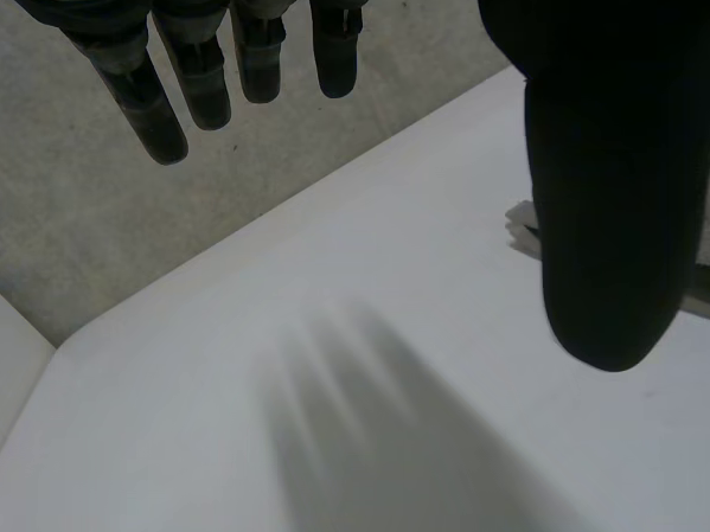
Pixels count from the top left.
- range to pixel 96,119: 0.58m
- range to pixel 398,126: 0.71m
- range to pixel 89,421: 0.40m
- range to pixel 172,351: 0.44m
- range to pixel 106,132: 0.59m
- range to pixel 101,196: 0.61m
- Euclidean distance pixel 11,257 to pixel 106,132: 0.21m
